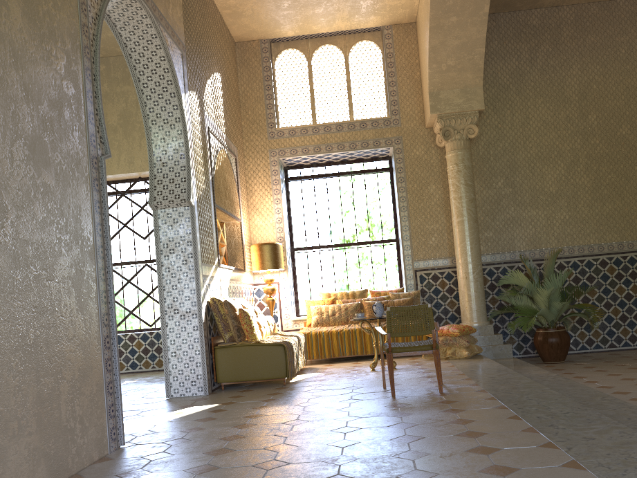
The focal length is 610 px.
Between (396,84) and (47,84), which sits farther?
(396,84)

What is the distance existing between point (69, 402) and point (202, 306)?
186 inches

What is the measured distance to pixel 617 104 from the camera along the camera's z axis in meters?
14.7

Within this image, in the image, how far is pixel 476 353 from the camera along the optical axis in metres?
12.4

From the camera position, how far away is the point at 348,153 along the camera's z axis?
50.4 ft

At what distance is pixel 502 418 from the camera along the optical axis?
20.2 feet

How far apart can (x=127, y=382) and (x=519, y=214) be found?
31.9 ft

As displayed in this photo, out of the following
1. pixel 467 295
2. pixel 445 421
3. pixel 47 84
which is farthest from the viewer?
pixel 467 295

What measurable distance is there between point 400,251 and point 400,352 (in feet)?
23.5

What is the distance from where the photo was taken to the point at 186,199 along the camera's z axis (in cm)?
997

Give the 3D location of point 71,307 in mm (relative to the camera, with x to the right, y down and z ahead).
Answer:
(-2290, 637, 5687)

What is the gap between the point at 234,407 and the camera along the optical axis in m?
8.33

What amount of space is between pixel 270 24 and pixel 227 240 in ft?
17.4

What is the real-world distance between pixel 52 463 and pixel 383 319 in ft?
31.5

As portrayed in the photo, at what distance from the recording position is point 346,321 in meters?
13.9

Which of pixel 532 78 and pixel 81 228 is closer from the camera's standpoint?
pixel 81 228

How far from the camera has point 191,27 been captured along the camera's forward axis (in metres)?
11.3

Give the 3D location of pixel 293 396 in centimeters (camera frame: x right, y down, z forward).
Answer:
(-37, 233, 897)

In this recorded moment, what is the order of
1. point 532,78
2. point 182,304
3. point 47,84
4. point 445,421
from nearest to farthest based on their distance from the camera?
point 47,84, point 445,421, point 182,304, point 532,78

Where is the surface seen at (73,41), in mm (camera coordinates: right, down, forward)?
(-2479, -1991, 6376)

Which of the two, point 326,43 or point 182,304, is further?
point 326,43

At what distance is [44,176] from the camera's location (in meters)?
5.48

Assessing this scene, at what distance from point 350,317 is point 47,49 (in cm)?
943
